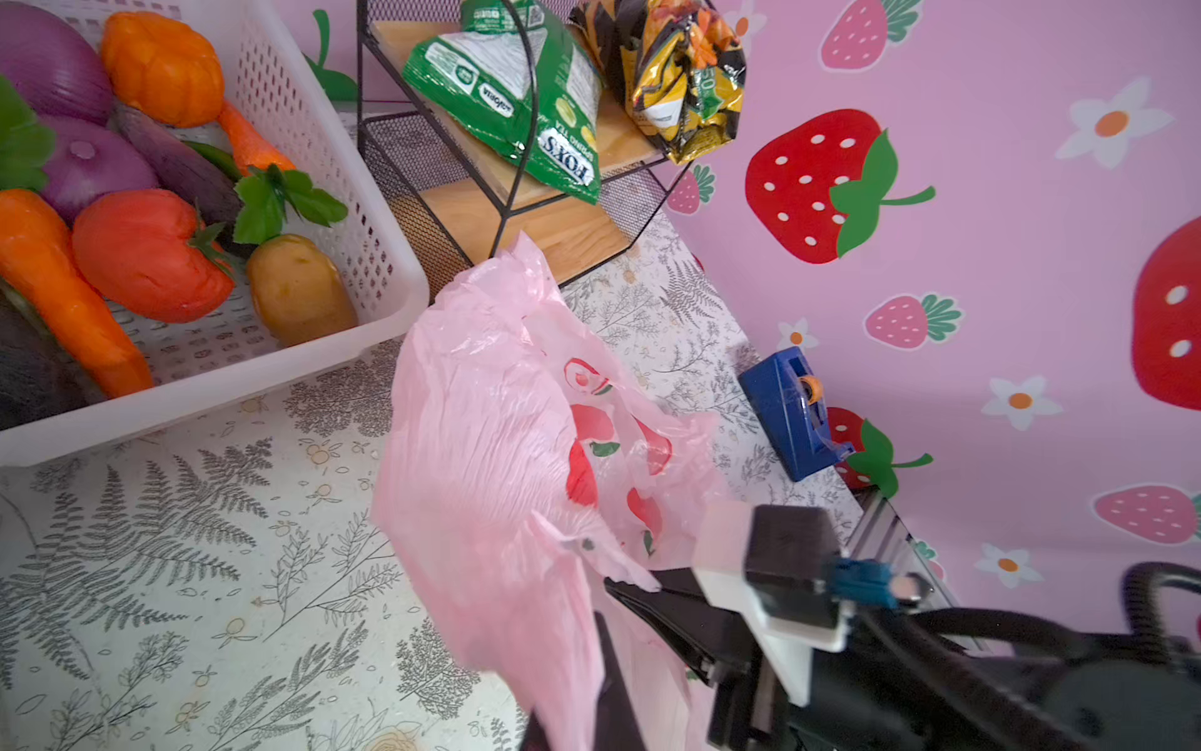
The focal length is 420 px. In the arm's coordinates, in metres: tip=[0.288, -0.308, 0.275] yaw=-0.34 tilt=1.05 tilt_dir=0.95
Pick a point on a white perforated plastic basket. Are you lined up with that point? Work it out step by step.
White perforated plastic basket: at (219, 345)
Going straight down, the gripper lands at: (416, 648)
Gap right in the image: about -0.174 m
Gap up in the image: about 0.182 m
Image right, in the arm's axes = (cos(yaw), sin(yaw)) = (cos(-0.34), sin(-0.34)) = (0.943, -0.333)
Image up, in the arm's axes = (-sin(yaw), cos(yaw)) = (0.333, 0.943)
Move = gap right * image right + gap up * image up = -0.174 * (0.943, -0.333) + 0.182 * (0.333, 0.943) = (-0.103, 0.230) m
Goal = tip + move = (0.288, -0.308) + (-0.103, 0.230) = (0.185, -0.078) m
Length of the move = sqrt((-0.103)^2 + 0.230^2) = 0.252 m
Lined up (within 0.02 m)? 0.252 >= 0.02, so no
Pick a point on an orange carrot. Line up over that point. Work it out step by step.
Orange carrot: at (256, 152)
Going straight down, the gripper lands at: (416, 648)
Gap right in the image: about -0.179 m
Gap up in the image: about 0.303 m
Image right, in the arm's axes = (cos(yaw), sin(yaw)) = (cos(-0.34), sin(-0.34)) = (0.943, -0.333)
Image up, in the arm's axes = (-sin(yaw), cos(yaw)) = (0.333, 0.943)
Move = gap right * image right + gap up * image up = -0.179 * (0.943, -0.333) + 0.303 * (0.333, 0.943) = (-0.068, 0.345) m
Goal = tip + move = (0.288, -0.308) + (-0.068, 0.345) = (0.220, 0.037) m
Length of the move = sqrt((-0.068)^2 + 0.345^2) = 0.352 m
Lined up before the move (within 0.02 m)? 0.352 >= 0.02, so no
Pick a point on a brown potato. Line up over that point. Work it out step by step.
Brown potato: at (298, 290)
Going straight down, the gripper lands at: (416, 648)
Gap right in the image: about -0.126 m
Gap up in the image: about 0.207 m
Image right, in the arm's axes = (cos(yaw), sin(yaw)) = (cos(-0.34), sin(-0.34)) = (0.943, -0.333)
Image up, in the arm's axes = (-sin(yaw), cos(yaw)) = (0.333, 0.943)
Move = gap right * image right + gap up * image up = -0.126 * (0.943, -0.333) + 0.207 * (0.333, 0.943) = (-0.050, 0.237) m
Goal = tip + move = (0.288, -0.308) + (-0.050, 0.237) = (0.238, -0.071) m
Length of the move = sqrt((-0.050)^2 + 0.237^2) = 0.242 m
Lined up before the move (within 0.02 m)? 0.242 >= 0.02, so no
